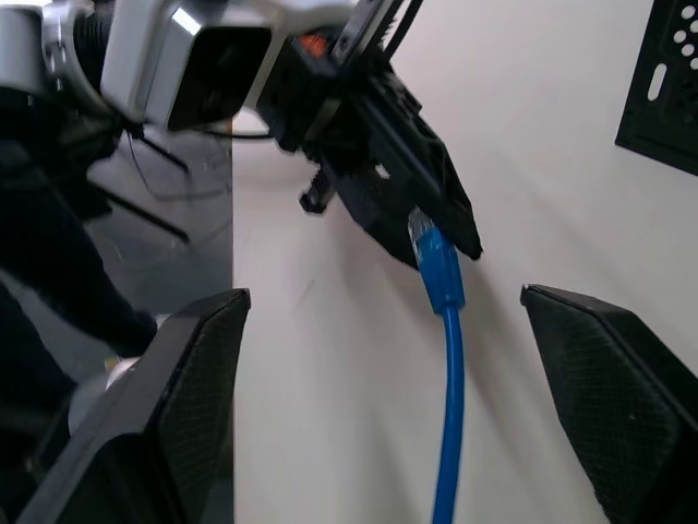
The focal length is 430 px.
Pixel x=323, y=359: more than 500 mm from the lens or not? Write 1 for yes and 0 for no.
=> 0
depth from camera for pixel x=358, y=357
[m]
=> It's 0.200 m away.
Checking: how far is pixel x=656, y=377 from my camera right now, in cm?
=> Approximately 6.2 cm.
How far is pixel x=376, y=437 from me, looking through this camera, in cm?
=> I'd estimate 17.5 cm.
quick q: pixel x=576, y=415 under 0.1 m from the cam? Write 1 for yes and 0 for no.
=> 1
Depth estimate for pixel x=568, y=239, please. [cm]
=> About 21.3 cm.
